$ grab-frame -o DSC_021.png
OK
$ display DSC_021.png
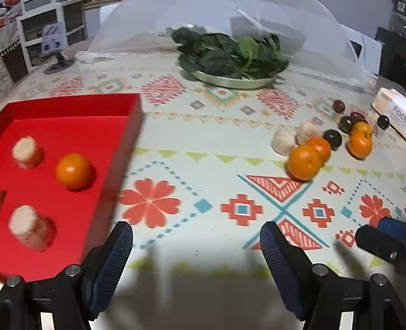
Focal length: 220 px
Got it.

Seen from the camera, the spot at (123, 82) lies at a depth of 0.34m.
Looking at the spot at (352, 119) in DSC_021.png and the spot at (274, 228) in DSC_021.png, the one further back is the spot at (352, 119) in DSC_021.png.
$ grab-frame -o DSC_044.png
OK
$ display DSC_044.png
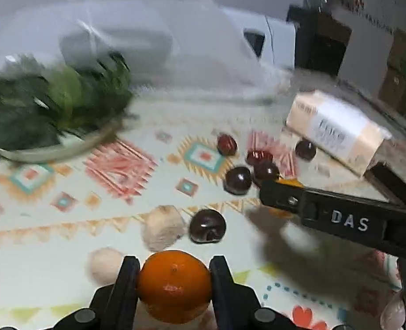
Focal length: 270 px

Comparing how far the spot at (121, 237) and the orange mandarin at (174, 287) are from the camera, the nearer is the orange mandarin at (174, 287).
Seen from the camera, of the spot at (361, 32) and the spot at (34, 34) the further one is the spot at (361, 32).
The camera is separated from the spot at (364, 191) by 0.31m.
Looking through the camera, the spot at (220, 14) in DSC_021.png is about 0.47m away.
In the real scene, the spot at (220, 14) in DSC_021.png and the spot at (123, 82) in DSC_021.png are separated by 0.33m, point to point.
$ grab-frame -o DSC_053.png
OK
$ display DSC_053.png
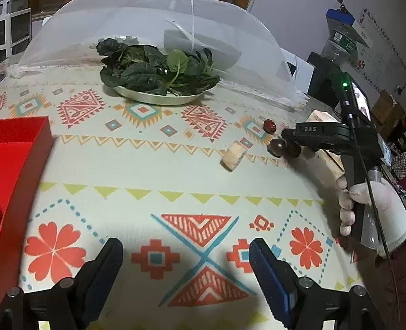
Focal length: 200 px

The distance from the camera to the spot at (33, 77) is 0.27m.
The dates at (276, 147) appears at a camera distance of 0.28m.
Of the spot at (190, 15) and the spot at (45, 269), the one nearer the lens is the spot at (45, 269).
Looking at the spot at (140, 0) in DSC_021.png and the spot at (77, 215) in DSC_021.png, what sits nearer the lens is the spot at (77, 215) in DSC_021.png.
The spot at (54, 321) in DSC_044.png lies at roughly 0.13m from the camera.
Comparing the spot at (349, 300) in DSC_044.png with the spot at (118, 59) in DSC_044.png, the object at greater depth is the spot at (118, 59) in DSC_044.png.
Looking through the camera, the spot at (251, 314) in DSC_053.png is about 0.13m away.
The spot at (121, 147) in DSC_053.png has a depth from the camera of 0.21m.
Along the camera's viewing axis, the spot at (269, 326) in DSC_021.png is 0.12m out.
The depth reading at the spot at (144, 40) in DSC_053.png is 0.43m.
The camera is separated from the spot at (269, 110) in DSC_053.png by 0.42m.
